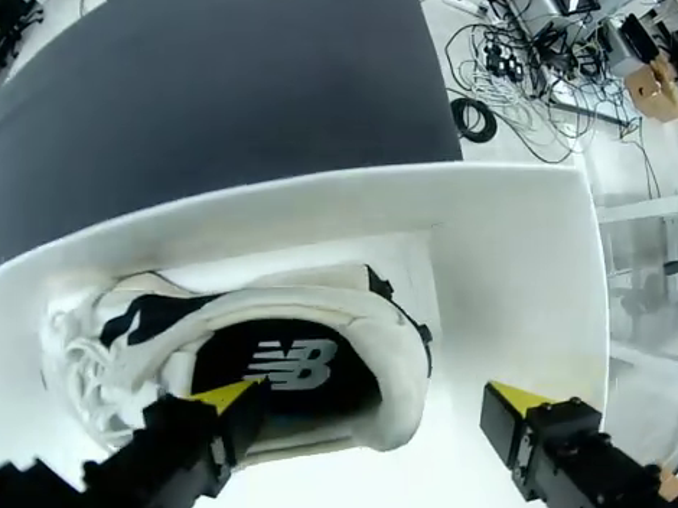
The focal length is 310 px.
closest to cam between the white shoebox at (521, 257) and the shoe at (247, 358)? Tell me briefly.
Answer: I'd say the white shoebox.
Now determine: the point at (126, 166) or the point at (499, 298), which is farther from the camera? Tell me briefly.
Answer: The point at (126, 166) is the farther one.
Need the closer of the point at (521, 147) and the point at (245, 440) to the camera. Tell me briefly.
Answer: That would be the point at (245, 440).
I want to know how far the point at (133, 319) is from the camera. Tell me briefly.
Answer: It's about 0.137 meters away.
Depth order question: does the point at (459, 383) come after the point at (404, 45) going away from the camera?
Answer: No.
